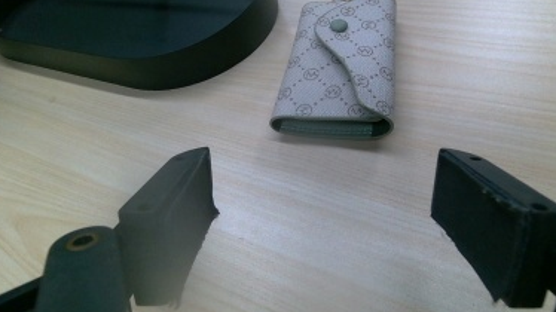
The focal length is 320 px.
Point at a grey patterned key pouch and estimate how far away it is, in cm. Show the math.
Location: (336, 91)
Edges: (290, 59), (392, 61)
Apparent span = √((392 − 290)² + (61 − 59)²) = 102 px
Physical span ≈ 5.8 cm
Depth = focal length × physical span ÷ apparent span = 320 × 5.8 ÷ 102 = 18.2 cm
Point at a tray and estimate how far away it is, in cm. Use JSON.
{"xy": [141, 28], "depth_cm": 26.9}
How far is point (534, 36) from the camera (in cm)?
19.7
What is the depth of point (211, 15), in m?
0.262
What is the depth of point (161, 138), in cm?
19.9
